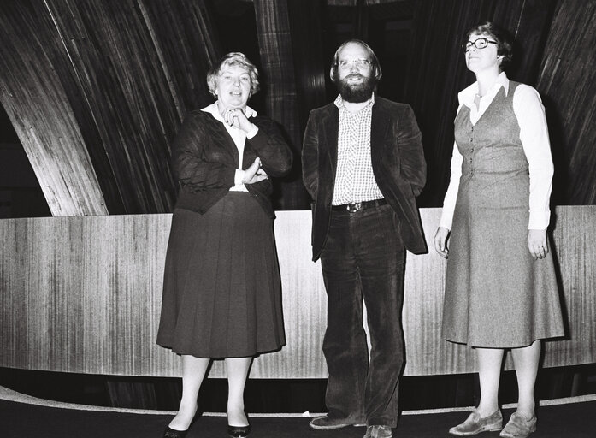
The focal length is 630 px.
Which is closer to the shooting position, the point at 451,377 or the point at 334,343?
the point at 334,343

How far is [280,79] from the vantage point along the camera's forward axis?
484cm

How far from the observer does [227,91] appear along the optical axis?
273cm

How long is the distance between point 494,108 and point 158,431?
2135mm

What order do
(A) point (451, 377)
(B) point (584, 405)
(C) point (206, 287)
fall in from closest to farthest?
(C) point (206, 287) < (B) point (584, 405) < (A) point (451, 377)

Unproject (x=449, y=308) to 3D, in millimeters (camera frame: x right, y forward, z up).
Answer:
(679, 2816, -401)

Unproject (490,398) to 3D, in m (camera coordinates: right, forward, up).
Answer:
(0.85, 2.77, -0.79)

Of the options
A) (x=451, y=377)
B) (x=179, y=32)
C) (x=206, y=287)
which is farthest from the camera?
(x=451, y=377)

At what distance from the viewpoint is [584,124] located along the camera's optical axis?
4.96m

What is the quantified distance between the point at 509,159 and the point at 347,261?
0.82 meters

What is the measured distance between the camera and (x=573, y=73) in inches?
190

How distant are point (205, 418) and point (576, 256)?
2.22m

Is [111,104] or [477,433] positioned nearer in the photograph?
[477,433]

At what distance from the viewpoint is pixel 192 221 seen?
2.73 metres

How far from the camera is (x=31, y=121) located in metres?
5.36

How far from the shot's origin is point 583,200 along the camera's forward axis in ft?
17.1

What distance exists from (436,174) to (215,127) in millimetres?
3065

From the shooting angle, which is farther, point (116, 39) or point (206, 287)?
point (116, 39)

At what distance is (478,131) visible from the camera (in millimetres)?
2727

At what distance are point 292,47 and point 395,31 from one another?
1079 centimetres

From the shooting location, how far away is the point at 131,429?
3.03 meters

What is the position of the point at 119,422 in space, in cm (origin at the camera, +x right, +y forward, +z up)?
(-91, 320, -104)

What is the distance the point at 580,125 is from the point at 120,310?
3.76 metres
